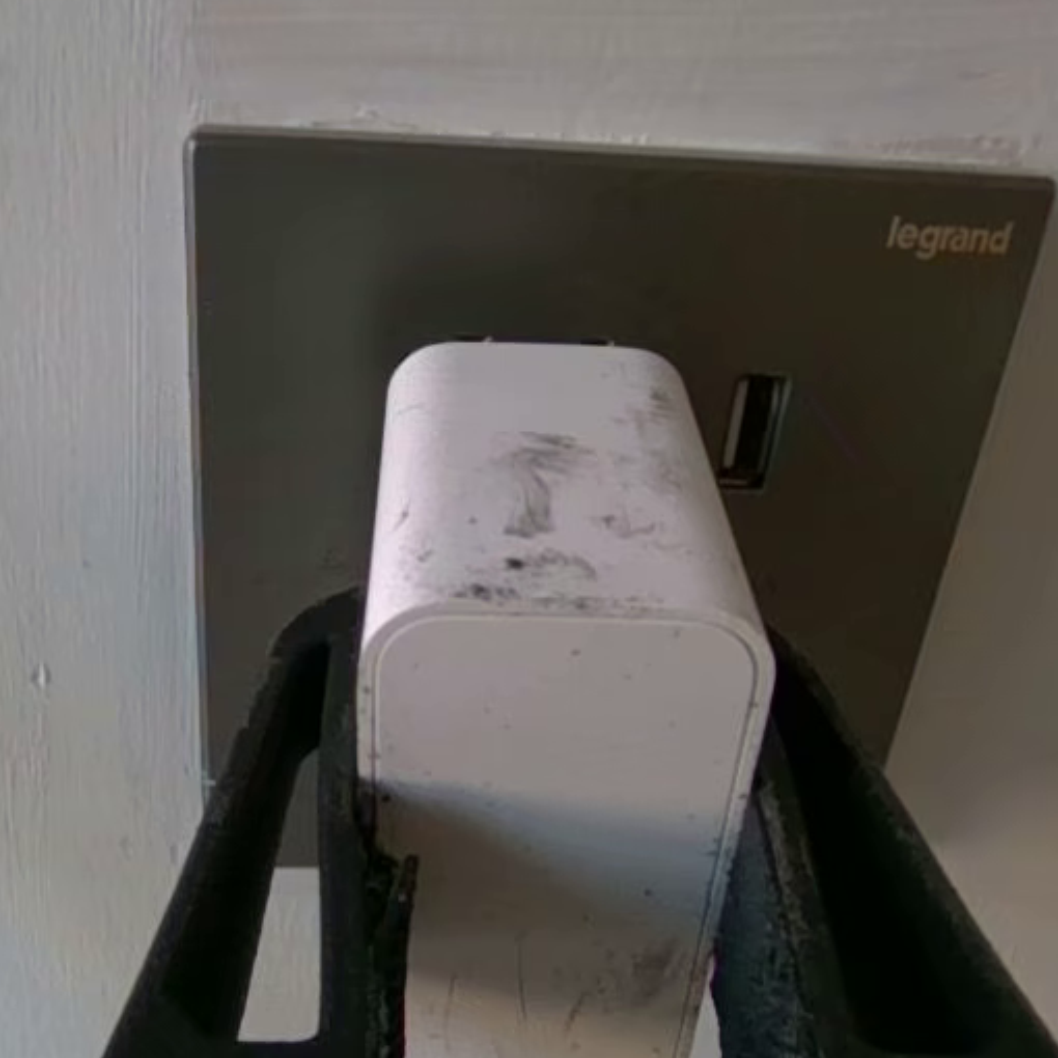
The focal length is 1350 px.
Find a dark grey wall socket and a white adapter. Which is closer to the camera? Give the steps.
Dark grey wall socket: at (816, 279), depth ≈ 13.6 cm
White adapter: at (567, 662), depth ≈ 9.5 cm
Comparison: 9.5 < 13.6
Answer: white adapter
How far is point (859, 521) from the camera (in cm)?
15.1
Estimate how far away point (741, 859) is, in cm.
10.3
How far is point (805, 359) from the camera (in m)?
0.141
